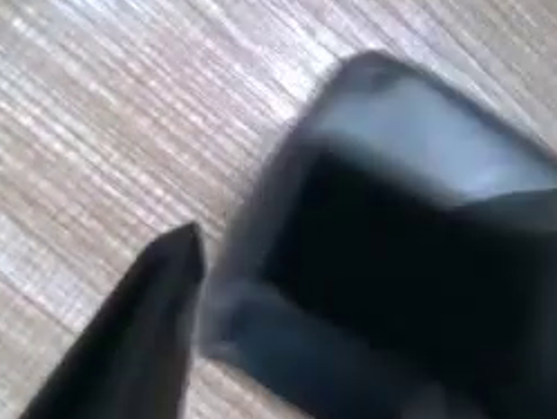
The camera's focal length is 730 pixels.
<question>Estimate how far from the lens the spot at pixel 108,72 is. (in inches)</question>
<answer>Roughly 7.4 inches from the viewpoint.</answer>
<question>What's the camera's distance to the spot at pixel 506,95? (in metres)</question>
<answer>I'd say 0.203 metres.</answer>
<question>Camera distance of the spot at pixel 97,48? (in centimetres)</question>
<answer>I'd say 18.9 centimetres.</answer>
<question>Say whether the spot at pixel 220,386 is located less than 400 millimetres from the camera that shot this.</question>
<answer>Yes</answer>
